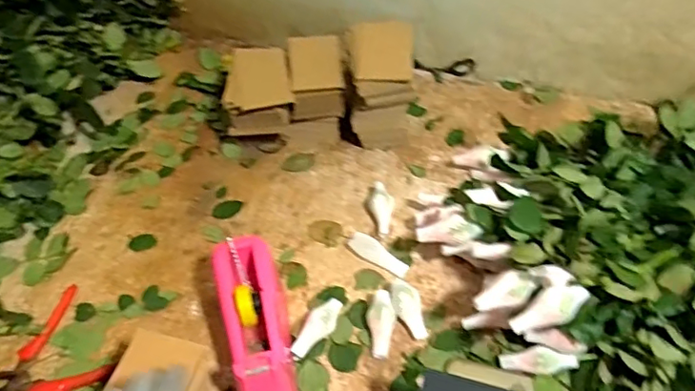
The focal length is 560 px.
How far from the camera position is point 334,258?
2.600ft

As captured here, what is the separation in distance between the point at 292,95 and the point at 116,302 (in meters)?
0.386

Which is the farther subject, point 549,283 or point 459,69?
point 459,69

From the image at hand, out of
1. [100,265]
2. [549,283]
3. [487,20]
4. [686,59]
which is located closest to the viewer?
[549,283]

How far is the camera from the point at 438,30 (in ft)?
3.390

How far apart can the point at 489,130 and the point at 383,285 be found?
1.171 ft

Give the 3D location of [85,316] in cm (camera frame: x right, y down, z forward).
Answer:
(-34.3, 15.8, 73.9)

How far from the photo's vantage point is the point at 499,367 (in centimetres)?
66.0

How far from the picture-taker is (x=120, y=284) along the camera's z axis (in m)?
0.772

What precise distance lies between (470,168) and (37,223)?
65.7cm

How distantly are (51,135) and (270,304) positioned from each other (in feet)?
1.832

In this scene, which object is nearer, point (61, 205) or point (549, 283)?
point (549, 283)

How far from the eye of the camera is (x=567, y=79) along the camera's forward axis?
100.8 cm

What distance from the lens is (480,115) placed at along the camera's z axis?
981 millimetres

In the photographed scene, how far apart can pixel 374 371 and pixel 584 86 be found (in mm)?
655

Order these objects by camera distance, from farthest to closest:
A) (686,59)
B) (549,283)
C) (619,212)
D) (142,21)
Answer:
(142,21) → (686,59) → (619,212) → (549,283)

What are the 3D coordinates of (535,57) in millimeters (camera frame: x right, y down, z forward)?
(342, -250, 1018)

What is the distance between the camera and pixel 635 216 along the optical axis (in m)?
0.679

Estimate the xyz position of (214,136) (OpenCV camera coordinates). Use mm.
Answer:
(-226, -100, 963)

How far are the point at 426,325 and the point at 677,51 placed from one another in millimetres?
602

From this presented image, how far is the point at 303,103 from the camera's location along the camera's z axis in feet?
2.926

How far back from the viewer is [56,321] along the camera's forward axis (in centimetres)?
72.5

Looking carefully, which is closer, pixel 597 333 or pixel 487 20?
pixel 597 333
